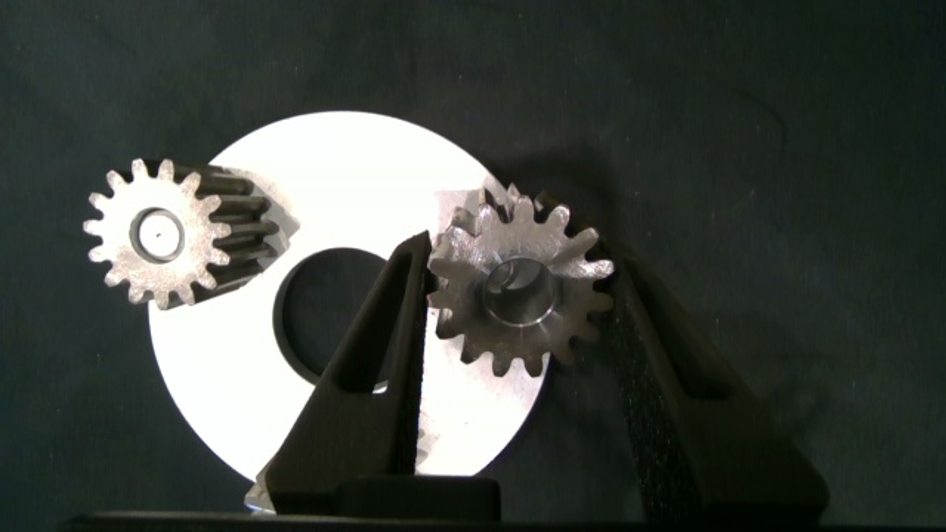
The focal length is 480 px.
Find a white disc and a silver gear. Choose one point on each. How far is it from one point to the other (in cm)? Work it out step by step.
White disc: pixel (365, 178), depth ≈ 14.6 cm
Silver gear: pixel (518, 297), depth ≈ 11.3 cm
Difference across the image ≈ 5.5 cm
Depth difference = 14.6 - 11.3 = 3.3 cm
Total distance = sqrt(difference across the image^2 + depth difference^2) = sqrt(5.5^2 + 3.3^2) = 6.4 cm
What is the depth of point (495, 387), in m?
0.16
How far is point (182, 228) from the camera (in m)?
0.12
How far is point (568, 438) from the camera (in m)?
0.17
